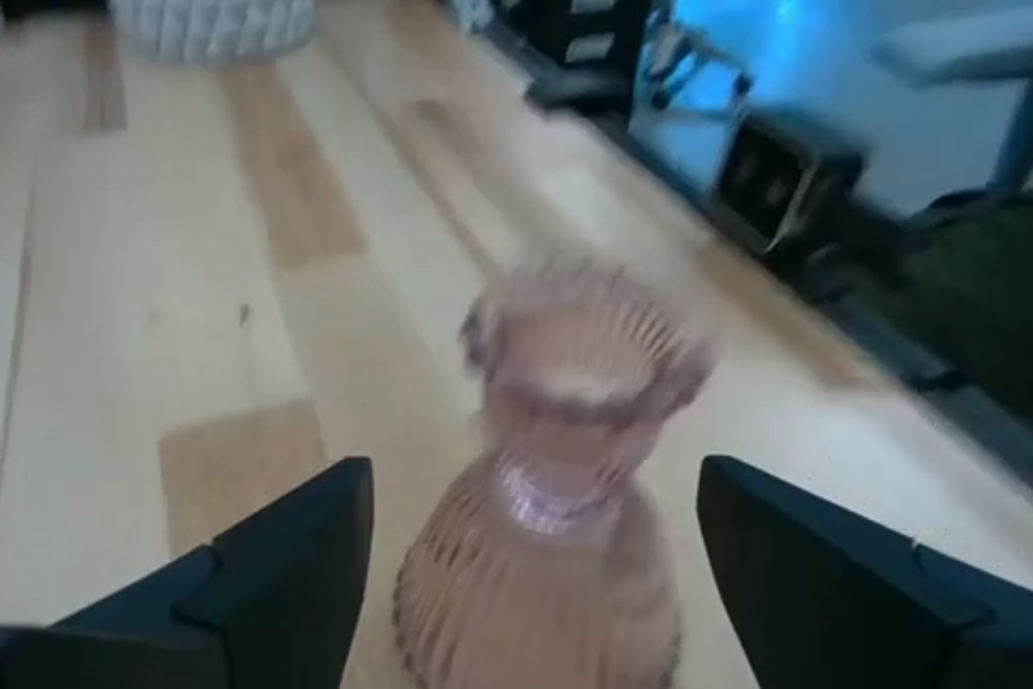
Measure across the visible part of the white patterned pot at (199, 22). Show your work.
Actual size ≈ 12.1 cm
Edges: (116, 22), (311, 22)
Size in the image = 311 − 116 = 195 px
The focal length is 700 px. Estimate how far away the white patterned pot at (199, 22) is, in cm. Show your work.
Distance = focal length × actual size / size in the image = 700 × 12.1 / 195 = 43.4 cm
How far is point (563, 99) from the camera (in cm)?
39.2
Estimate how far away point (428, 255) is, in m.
0.285
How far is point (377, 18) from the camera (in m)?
0.510
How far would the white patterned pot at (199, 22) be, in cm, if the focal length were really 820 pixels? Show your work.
Distance = focal length × actual size / size in the image = 820 × 12.1 / 195 = 50.9 cm
